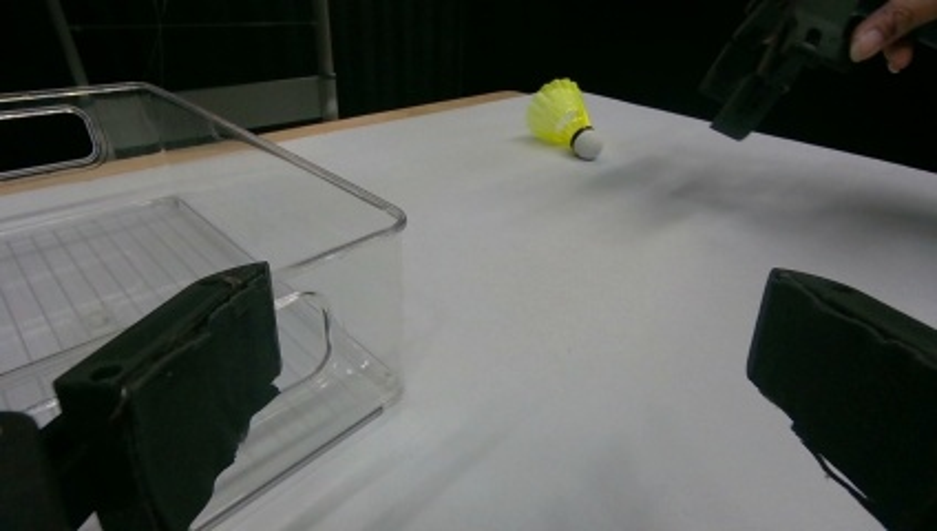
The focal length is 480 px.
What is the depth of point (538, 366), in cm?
21.1
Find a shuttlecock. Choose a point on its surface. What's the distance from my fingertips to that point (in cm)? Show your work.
Where the fingertips would meet: at (512, 293), depth ≈ 11.2 cm
Shuttlecock: at (562, 113), depth ≈ 45.6 cm
Ahead = object depth - fingertip depth = 45.6 - 11.2 = 34.4 cm
Right of the fingertips ≈ 8.1 cm
Down from the fingertips ≈ -15.1 cm
Straight-line distance = √(ahead² + right² + down²) = √(34.4² + 8.1² + (-15.1)²) = 38.4 cm
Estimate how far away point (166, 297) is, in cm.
23.4
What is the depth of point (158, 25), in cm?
130.4
